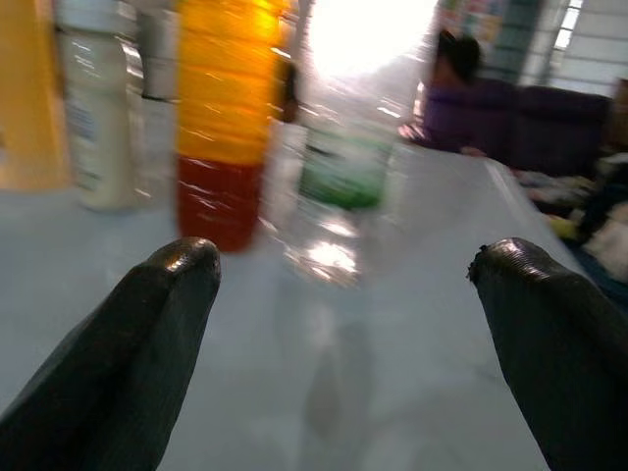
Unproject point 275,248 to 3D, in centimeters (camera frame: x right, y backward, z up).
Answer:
(-2.7, -27.4, -1.3)

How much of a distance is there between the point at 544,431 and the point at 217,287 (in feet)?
0.258

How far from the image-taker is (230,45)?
19.9 centimetres

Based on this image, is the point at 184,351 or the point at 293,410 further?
the point at 293,410

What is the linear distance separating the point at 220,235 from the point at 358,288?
9.2 centimetres

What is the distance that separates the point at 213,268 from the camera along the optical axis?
97mm

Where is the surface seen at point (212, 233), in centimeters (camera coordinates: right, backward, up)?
(-6.4, -24.6, -0.2)

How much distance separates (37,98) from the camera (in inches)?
10.66

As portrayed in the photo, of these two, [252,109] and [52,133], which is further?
[52,133]

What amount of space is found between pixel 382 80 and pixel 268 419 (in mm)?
162

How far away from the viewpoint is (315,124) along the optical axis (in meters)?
0.206

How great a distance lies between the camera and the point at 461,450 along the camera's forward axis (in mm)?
149

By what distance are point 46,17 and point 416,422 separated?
321 mm

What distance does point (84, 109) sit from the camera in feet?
0.819

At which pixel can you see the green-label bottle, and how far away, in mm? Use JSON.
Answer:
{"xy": [339, 167], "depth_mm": 210}

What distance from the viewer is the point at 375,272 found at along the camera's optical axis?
267 millimetres

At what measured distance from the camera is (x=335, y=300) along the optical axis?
9.12 inches

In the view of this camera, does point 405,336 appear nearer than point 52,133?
Yes
